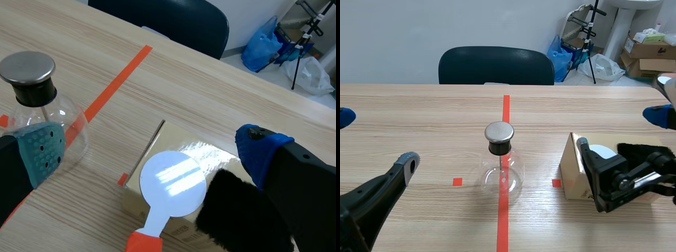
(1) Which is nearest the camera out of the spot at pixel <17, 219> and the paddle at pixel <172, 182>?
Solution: paddle at pixel <172, 182>
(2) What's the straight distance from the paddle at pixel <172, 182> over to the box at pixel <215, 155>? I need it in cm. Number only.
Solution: 6.4
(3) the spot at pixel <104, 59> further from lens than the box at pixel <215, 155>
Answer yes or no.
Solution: yes
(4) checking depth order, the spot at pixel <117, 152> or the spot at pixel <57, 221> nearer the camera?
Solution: spot at pixel <57, 221>
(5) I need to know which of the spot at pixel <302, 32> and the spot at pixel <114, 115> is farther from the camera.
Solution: spot at pixel <302, 32>
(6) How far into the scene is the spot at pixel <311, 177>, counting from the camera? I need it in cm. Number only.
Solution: 6.7
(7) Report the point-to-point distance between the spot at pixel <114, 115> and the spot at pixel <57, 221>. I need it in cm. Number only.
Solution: 18.9
